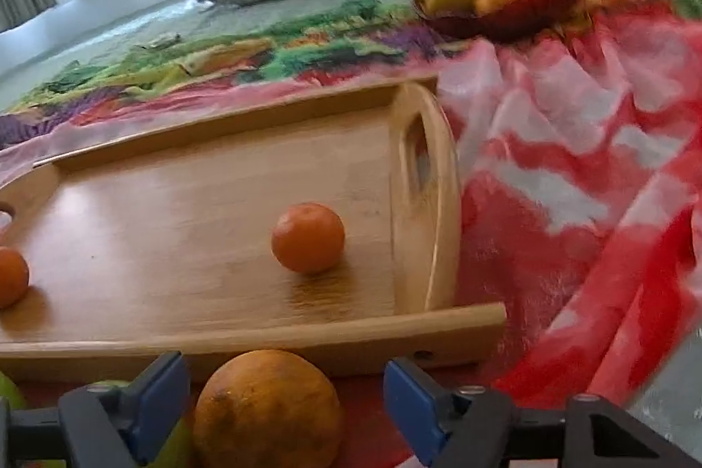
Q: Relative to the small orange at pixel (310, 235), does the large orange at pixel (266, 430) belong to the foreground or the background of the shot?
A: the foreground
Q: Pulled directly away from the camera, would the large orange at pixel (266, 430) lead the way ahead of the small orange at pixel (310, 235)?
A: no
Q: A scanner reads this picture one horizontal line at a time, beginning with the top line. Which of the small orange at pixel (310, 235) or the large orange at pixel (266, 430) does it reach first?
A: the small orange
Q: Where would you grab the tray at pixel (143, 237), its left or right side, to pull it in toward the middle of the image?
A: right
